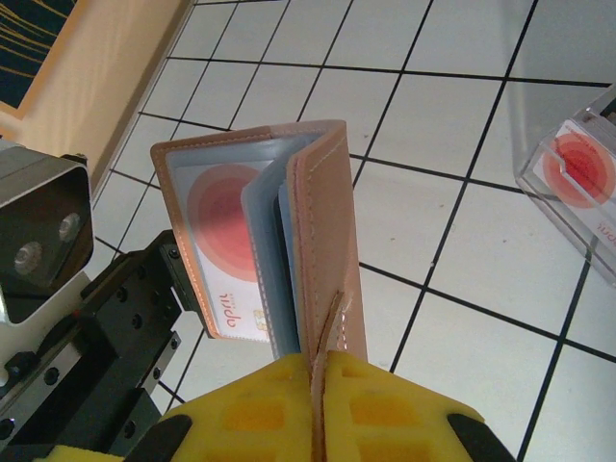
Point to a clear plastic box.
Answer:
(577, 182)

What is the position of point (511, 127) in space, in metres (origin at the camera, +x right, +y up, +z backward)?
(0.173, 0.091, -0.320)

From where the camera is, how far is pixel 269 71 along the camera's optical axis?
0.480m

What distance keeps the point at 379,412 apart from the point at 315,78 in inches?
16.91

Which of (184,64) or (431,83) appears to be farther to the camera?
(184,64)

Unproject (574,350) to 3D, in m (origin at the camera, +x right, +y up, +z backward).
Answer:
(0.181, -0.079, -0.256)

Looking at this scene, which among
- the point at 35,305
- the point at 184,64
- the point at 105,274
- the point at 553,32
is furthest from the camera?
the point at 184,64

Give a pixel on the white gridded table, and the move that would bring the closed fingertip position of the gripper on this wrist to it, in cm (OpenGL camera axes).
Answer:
(462,88), offset (14.2, 17.1, -25.8)

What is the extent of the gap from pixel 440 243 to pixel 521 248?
6.0cm

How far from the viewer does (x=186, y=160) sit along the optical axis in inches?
5.68

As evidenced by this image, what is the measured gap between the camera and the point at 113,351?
0.152 meters

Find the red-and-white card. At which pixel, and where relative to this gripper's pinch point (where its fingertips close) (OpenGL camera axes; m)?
[225, 236], offset (-0.037, 0.034, -0.070)

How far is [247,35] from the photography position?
52.4cm

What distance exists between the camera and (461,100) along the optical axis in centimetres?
34.8

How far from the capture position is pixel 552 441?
247 millimetres

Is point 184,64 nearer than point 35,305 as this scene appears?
No

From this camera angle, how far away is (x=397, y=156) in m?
0.361

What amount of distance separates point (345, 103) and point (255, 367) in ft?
0.944

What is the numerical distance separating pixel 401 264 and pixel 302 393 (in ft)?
0.891

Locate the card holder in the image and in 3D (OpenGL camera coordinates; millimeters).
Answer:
(318, 231), at (2, 1, -91)

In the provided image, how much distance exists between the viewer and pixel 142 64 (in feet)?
2.176
